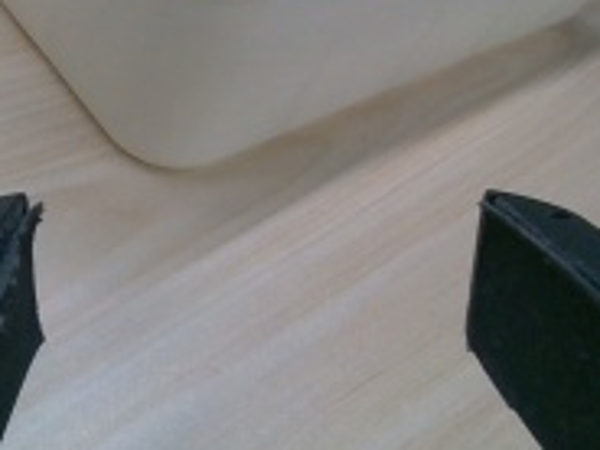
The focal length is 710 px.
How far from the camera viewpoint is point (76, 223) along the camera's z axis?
20.0 cm

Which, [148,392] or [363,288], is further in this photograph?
[363,288]

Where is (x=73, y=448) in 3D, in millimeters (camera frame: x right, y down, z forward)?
(-54, 53, 163)

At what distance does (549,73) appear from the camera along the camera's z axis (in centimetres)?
34.5

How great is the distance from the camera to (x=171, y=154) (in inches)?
8.39

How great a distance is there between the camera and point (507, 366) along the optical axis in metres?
0.096

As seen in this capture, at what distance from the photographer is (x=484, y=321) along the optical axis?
101 millimetres

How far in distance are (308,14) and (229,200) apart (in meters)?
0.067

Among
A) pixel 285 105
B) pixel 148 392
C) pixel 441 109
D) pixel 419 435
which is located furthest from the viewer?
pixel 441 109

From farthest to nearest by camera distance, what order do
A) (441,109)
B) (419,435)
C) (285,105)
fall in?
(441,109) > (285,105) > (419,435)

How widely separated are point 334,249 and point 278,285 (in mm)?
26

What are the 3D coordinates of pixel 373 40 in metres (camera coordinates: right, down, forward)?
(0.022, -0.059, 0.231)

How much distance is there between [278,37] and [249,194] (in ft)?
0.198

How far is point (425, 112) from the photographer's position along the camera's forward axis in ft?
0.959

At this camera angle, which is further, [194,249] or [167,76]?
[194,249]

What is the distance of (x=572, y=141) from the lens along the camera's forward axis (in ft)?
1.040

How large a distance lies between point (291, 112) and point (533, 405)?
0.158m

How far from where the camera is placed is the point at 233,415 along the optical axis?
0.184m

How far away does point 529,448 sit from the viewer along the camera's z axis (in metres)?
0.213

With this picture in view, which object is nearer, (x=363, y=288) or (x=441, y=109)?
(x=363, y=288)

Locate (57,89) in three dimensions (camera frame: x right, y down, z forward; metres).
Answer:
(-0.082, -0.045, 0.227)

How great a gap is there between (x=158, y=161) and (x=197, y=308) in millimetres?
48
